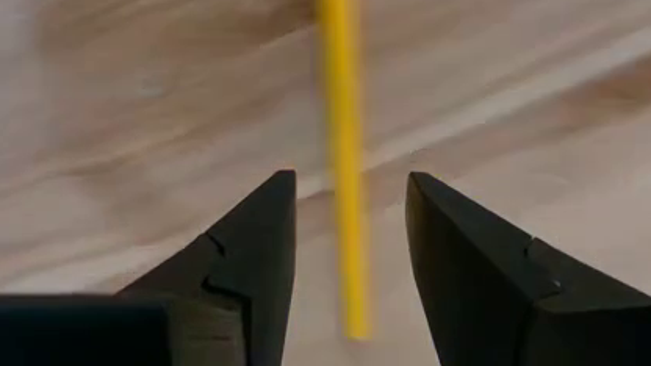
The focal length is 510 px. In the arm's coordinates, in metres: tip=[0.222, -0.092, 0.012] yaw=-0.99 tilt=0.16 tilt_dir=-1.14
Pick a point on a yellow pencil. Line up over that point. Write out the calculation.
Yellow pencil: at (338, 58)
Spot straight below the gripper: (336, 145)
Error right in the picture ≈ 0.000 m
Error up in the picture ≈ 0.024 m
Picture right, in the arm's axes = (cos(yaw), sin(yaw)) = (cos(-0.99), sin(-0.99)) = (0.549, -0.836)
Picture up, in the arm's axes = (-sin(yaw), cos(yaw)) = (0.836, 0.549)
Move = error right · picture right + error up · picture up = 0.000 · (0.549, -0.836) + 0.024 · (0.836, 0.549) = (0.020, 0.013) m
New position = tip + move = (0.222, -0.092) + (0.020, 0.013) = (0.242, -0.079) m
Length of the move = √(0.020² + 0.013²) = 0.024 m
Lined up already (within 0.02 m)? 0.024 ≥ 0.02, so no
